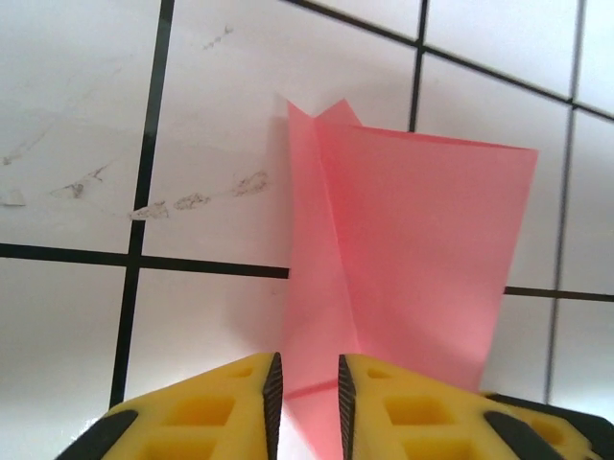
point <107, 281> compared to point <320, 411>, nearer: Point <107, 281>.
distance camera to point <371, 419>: 2.4 inches.
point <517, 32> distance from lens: 7.1 inches.
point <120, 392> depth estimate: 4.6 inches.
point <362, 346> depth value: 5.9 inches.
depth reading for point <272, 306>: 5.4 inches.
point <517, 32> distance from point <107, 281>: 8.2 inches.
